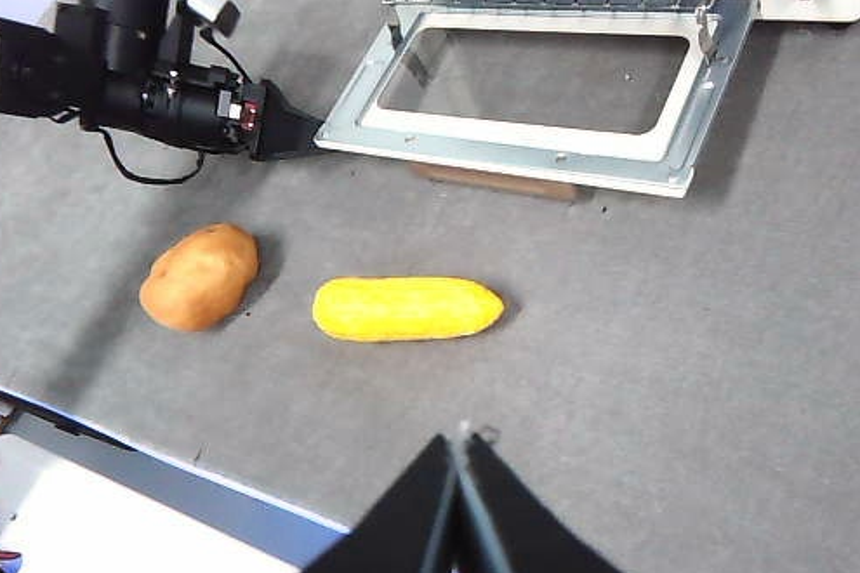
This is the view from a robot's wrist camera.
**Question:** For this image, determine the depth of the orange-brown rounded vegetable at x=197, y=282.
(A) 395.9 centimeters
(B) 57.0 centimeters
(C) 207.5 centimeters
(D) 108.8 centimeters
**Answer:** (B)

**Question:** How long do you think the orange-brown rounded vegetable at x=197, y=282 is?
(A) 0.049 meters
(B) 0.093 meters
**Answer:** (B)

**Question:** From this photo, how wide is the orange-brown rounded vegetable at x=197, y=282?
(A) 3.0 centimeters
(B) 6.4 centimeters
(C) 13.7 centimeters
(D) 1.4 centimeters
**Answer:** (B)

